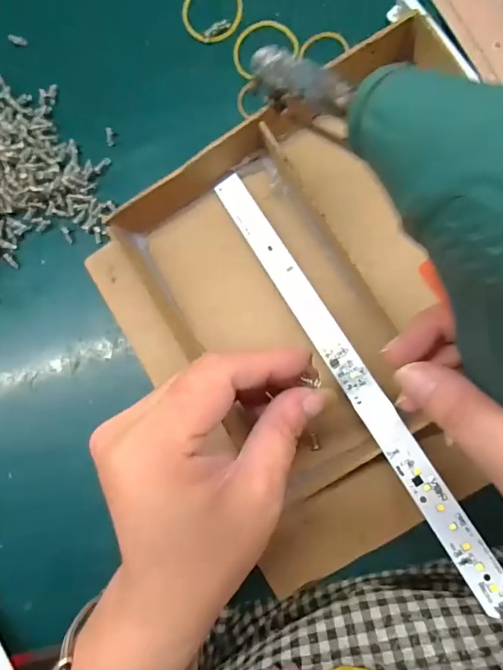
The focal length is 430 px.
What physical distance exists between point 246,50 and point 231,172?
3.45 inches

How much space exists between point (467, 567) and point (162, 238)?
255 mm

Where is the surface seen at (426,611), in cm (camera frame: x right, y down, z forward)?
(9.0, 14.2, 20.8)

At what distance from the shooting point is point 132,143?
0.311 m

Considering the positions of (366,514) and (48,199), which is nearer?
(366,514)

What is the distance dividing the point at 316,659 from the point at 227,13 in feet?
1.287

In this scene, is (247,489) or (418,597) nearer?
(247,489)

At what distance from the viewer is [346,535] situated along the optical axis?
0.255 m

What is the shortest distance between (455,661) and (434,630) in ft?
0.051

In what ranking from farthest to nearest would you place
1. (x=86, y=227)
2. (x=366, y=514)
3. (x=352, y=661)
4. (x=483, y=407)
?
1. (x=86, y=227)
2. (x=366, y=514)
3. (x=352, y=661)
4. (x=483, y=407)

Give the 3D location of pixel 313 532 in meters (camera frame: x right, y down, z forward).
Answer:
(0.039, 0.124, 0.259)

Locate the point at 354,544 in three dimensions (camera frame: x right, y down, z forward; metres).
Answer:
(0.064, 0.129, 0.253)

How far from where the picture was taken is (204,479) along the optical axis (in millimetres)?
153

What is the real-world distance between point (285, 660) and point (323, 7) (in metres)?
0.389

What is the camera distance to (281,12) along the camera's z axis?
297 millimetres

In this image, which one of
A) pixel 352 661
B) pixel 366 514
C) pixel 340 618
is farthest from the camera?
pixel 366 514

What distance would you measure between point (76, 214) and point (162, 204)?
0.242 feet

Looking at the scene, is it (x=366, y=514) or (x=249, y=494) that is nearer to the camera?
(x=249, y=494)

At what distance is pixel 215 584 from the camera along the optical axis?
0.528ft

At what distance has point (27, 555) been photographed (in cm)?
29.5

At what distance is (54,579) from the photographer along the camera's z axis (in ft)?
0.967

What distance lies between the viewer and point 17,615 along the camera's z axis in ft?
0.925

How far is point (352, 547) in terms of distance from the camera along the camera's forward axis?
0.829ft
